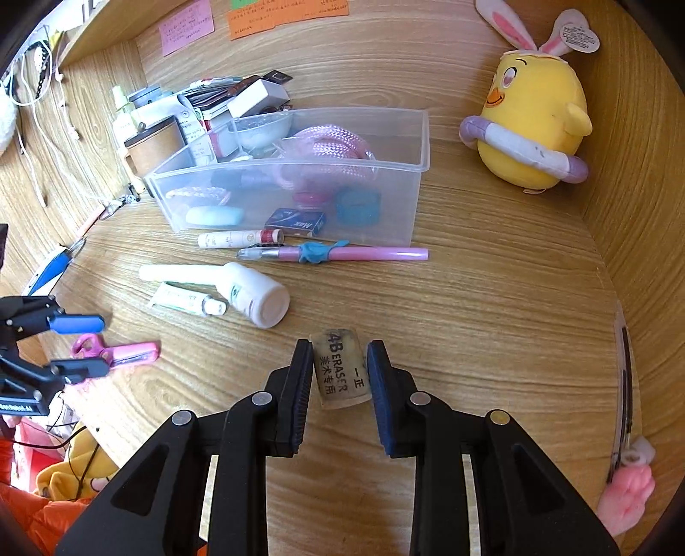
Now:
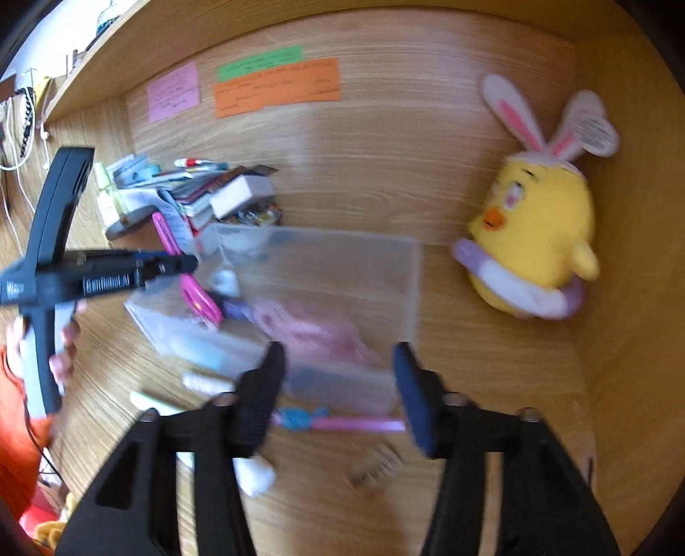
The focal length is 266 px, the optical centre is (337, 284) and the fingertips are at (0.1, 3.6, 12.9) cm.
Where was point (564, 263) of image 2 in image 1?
[562, 128]
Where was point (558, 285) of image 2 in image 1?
[560, 149]
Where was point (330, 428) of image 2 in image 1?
[348, 257]
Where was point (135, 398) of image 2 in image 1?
[144, 272]
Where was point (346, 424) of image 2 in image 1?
[365, 253]
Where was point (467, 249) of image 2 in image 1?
[473, 120]
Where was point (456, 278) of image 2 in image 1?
[468, 162]
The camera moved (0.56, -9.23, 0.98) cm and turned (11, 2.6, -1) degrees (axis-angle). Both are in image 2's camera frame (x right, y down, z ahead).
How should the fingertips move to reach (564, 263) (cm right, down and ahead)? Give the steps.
Match in image 1: (562, 128)
Lens distortion: too large to triangulate
Estimated depth ≈ 17.0 cm
Right of the camera ≈ 20.1 cm
Down from the camera ≈ -1.8 cm
From the fingertips = (right, down, depth) - fingertips = (20.1, -1.8, 17.0) - (0.1, 3.6, 12.9) = (20.0, -5.4, 4.1) cm
Would closing now pinch that exact spot? no
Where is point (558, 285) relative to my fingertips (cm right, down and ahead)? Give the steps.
Match in image 1: (560, 149)
Lens distortion: too large to triangulate
Estimated depth ≈ 18.4 cm
Right of the camera ≈ 20.6 cm
Down from the camera ≈ 0.1 cm
From the fingertips = (right, down, depth) - fingertips = (20.6, 0.1, 18.4) - (0.1, 3.6, 12.9) = (20.5, -3.5, 5.5) cm
Would closing now pinch that exact spot? no
